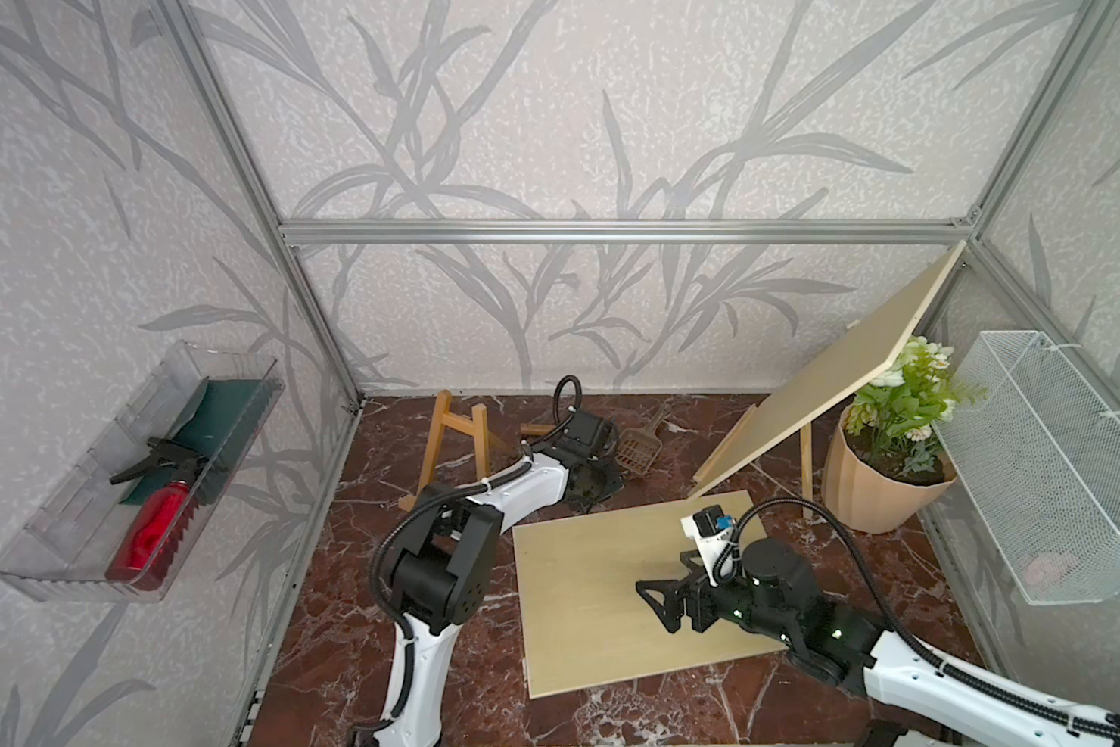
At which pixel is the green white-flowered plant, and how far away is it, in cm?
(904, 409), 84.0 cm
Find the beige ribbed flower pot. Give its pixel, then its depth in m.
(856, 496), 0.932 m
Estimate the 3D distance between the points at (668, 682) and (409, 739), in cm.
38.9
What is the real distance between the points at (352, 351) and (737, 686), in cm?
97.6
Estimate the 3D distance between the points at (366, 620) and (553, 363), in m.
0.620
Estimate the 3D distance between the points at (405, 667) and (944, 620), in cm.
83.4
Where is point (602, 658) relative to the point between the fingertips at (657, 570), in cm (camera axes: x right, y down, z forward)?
-7.4, 15.6, 8.6
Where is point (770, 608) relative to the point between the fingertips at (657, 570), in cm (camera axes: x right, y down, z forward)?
10.6, 0.5, -16.2
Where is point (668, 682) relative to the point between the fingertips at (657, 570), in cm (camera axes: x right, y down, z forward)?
2.5, 18.7, 7.4
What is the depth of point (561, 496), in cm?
74.9
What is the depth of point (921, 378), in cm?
82.8
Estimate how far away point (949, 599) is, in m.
0.930
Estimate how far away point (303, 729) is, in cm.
80.8
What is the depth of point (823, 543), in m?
0.998
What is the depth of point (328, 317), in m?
1.101
